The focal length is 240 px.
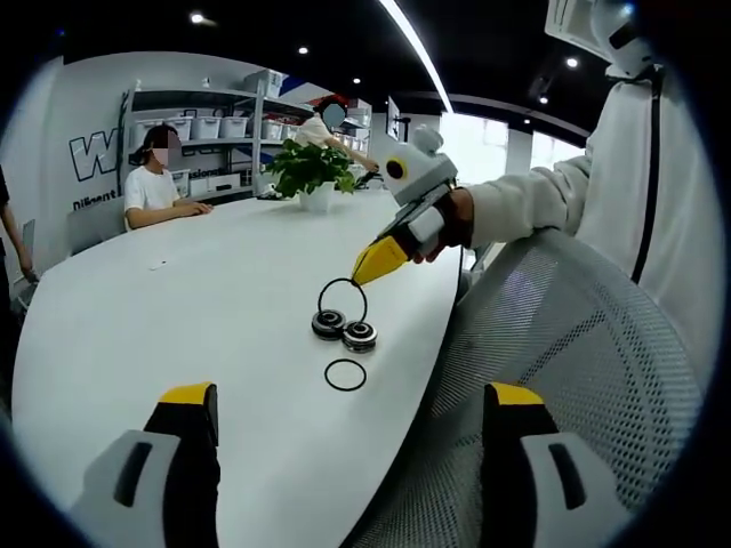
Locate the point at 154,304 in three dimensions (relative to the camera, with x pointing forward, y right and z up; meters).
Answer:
(0.304, -0.359, -0.046)

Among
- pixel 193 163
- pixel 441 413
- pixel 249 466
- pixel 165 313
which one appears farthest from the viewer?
pixel 193 163

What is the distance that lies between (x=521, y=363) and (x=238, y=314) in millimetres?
354

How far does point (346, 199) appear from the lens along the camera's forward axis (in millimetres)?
1263

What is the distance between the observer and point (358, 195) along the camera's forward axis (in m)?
1.43

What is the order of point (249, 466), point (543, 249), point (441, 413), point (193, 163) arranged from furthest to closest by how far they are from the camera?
point (193, 163) > point (543, 249) > point (441, 413) > point (249, 466)

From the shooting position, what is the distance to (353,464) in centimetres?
15.1

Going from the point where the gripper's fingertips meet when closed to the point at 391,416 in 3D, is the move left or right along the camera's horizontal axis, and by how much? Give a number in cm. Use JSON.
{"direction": "right", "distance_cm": 2.5}

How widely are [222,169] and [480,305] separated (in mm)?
3128

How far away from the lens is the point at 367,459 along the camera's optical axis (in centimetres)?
15.5

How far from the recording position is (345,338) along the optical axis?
27.5cm

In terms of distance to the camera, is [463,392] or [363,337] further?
[363,337]

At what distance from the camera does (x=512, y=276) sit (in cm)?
28.1

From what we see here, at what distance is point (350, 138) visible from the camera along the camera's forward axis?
152.76 inches

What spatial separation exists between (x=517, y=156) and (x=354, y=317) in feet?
18.75

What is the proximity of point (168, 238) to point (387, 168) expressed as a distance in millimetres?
771

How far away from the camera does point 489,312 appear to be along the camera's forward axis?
0.29 m

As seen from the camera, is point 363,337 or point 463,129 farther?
point 463,129

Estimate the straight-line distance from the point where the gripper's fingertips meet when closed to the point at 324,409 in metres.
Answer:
0.11

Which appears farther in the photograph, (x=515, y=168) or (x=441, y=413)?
(x=515, y=168)

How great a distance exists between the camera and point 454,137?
4480 millimetres

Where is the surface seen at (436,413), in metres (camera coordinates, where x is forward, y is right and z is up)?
(0.206, 0.077, -0.137)

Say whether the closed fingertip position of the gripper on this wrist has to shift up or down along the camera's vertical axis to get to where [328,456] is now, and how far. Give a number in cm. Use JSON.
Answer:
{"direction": "down", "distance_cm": 8.7}

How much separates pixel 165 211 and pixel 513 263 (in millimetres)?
1263

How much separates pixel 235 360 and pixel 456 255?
55.5 cm

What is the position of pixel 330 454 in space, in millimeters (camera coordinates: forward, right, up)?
(157, -25, -145)

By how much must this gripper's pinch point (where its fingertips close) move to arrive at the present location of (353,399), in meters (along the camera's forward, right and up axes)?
(0.097, -0.010, -0.059)
